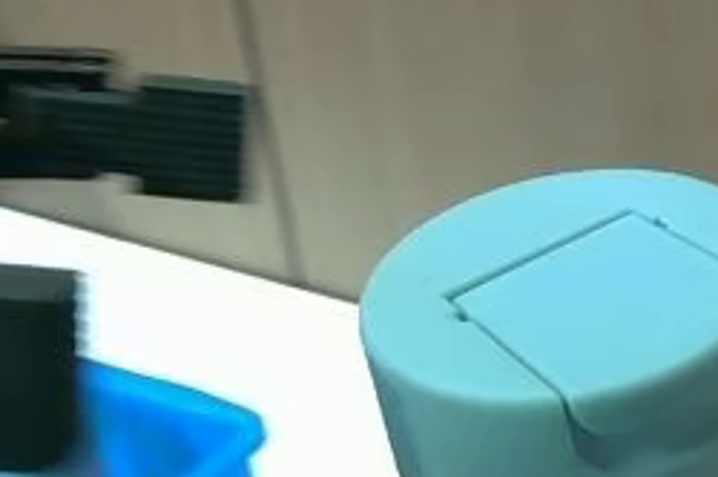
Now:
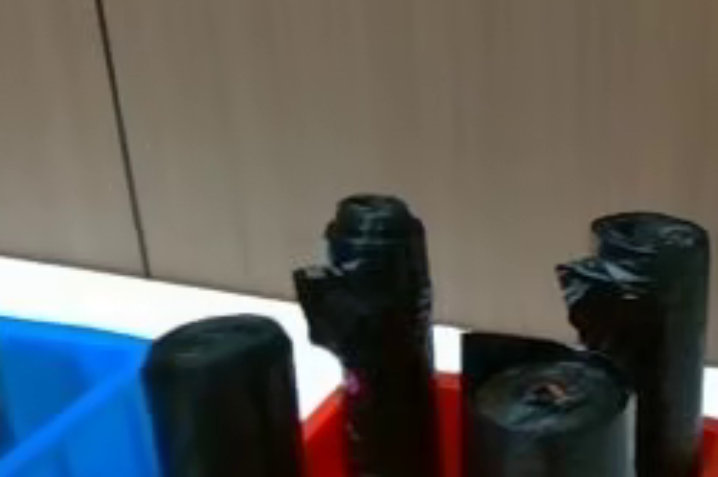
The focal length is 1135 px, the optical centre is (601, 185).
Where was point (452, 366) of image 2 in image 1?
hidden
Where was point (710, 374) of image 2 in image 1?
out of view
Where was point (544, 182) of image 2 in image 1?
out of view
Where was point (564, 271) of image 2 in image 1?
hidden
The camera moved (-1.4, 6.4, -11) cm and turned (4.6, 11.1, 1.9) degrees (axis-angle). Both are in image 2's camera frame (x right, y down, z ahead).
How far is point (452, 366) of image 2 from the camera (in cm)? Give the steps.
In image 1: hidden, so can't triangulate
Depth by eye ≈ 66.0 cm
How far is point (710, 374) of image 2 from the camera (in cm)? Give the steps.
In image 1: out of view, so can't triangulate
Depth by eye ≈ 65.5 cm
